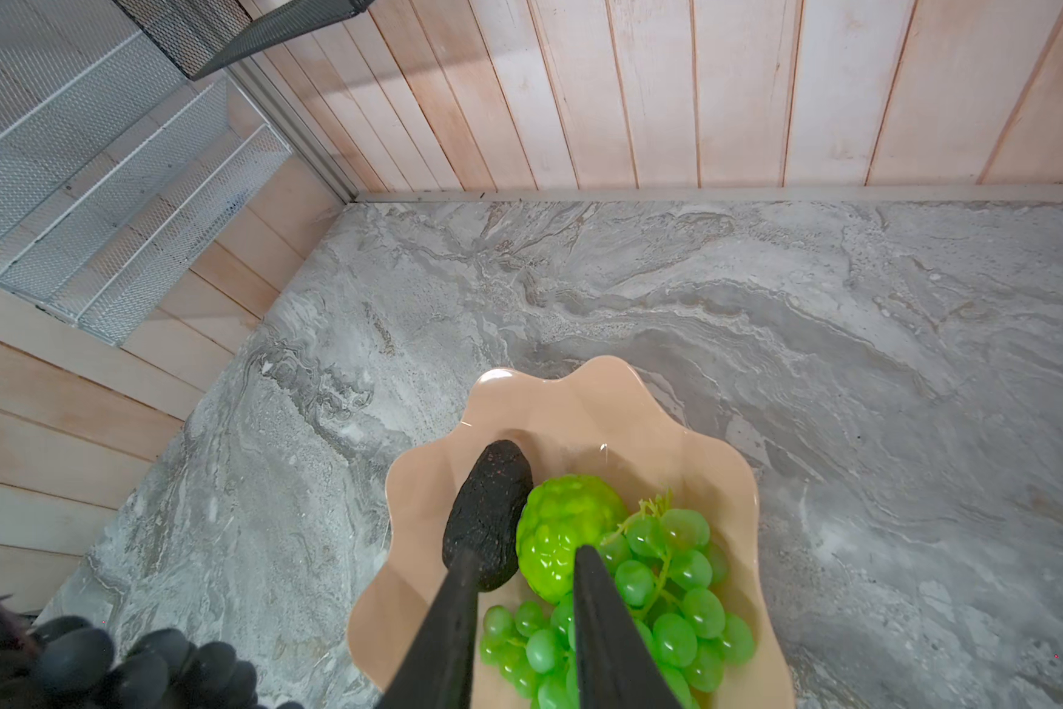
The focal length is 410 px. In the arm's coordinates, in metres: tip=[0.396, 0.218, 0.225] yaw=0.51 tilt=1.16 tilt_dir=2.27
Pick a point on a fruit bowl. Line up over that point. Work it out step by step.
Fruit bowl: at (587, 422)
Where the gripper would land: (654, 632)
Offset right in the picture ≈ -0.018 m
Offset up in the picture ≈ 0.117 m
Picture right, in the arm's axes = (cos(yaw), sin(yaw)) = (cos(0.51), sin(0.51)) = (0.873, 0.488)
Picture up, in the arm's axes = (-sin(yaw), cos(yaw)) = (-0.488, 0.873)
Move = offset right × picture right + offset up × picture up = -0.018 × (0.873, 0.488) + 0.117 × (-0.488, 0.873) = (-0.073, 0.093) m
Goal = tip + move = (0.396, 0.218) + (-0.073, 0.093) = (0.323, 0.311) m
Length of the move = √((-0.073)² + 0.093²) = 0.118 m
Lined up to begin with (within 0.02 m)? 0.118 ≥ 0.02, so no
